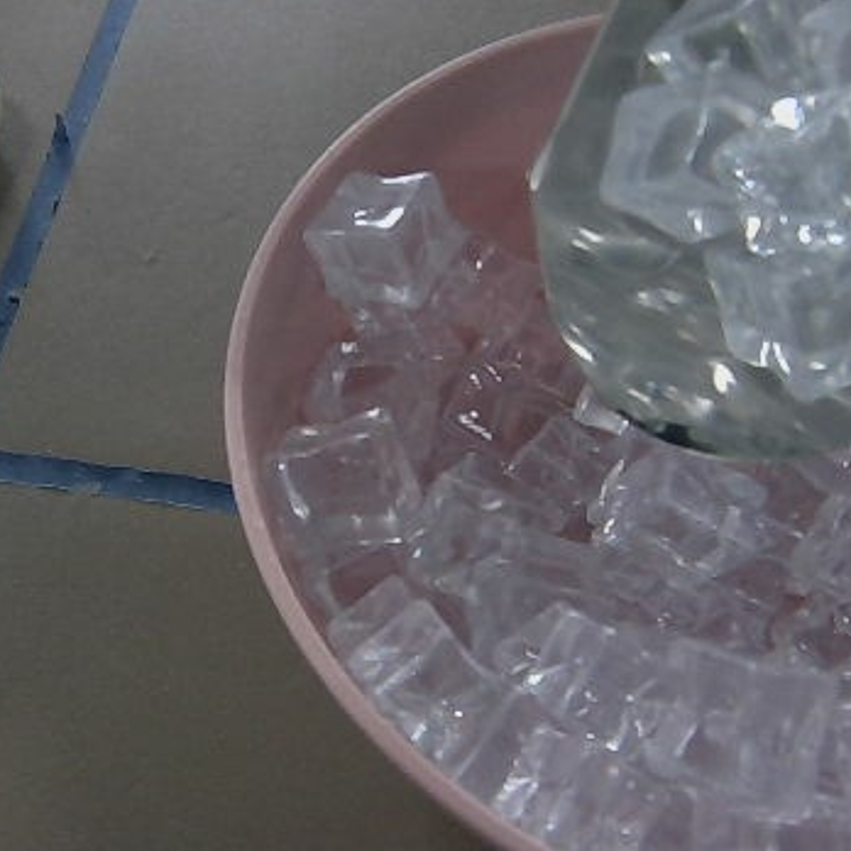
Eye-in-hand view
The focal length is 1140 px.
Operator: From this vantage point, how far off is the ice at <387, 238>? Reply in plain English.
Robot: The distance between the lens and the ice at <387, 238> is 24.5 cm.
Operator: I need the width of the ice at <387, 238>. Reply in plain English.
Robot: The width of the ice at <387, 238> is 3.1 cm.
